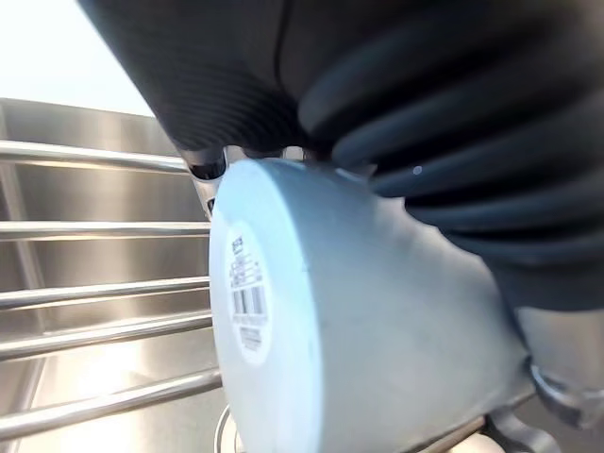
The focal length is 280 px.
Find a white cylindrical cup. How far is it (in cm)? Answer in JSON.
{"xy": [365, 337], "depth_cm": 5.7}
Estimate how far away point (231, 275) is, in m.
0.082
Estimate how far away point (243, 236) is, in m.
0.074
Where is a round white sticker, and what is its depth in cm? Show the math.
Pixel: (248, 282)
Opposite edges: (244, 223), (253, 364)
Apparent size = √((253 − 244)² + (364 − 223)²) = 141 px
Real size ≈ 3.7 cm
Depth = focal length × real size / apparent size = 280 × 3.7 / 141 = 7.3 cm
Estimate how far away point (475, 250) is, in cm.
6.1
